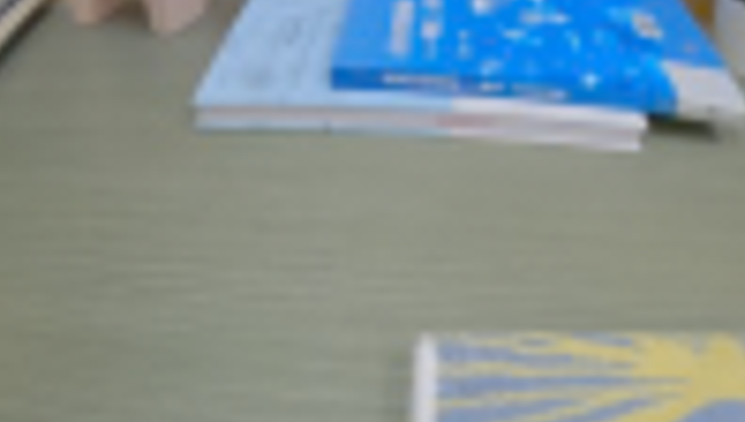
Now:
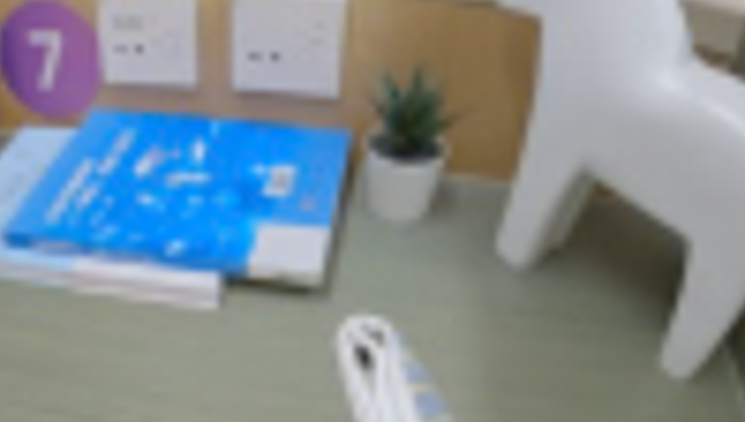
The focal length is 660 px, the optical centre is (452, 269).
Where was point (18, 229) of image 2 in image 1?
[352, 65]
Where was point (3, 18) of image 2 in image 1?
out of view
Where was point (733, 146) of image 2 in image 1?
out of view
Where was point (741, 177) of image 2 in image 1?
out of view
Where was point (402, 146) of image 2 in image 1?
out of view
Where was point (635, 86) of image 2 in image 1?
out of view
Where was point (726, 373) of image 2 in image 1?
out of view
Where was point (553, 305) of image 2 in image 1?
out of view
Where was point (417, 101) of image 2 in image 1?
out of view
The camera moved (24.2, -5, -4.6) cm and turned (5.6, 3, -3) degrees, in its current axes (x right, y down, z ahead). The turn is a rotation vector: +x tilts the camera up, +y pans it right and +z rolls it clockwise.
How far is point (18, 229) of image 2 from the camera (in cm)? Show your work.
Same point in image 1: (352, 65)
Lens distortion: too large to triangulate
Depth ≈ 39.2 cm
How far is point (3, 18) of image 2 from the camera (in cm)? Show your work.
Same point in image 1: out of view, so can't triangulate
Depth ≈ 44.7 cm
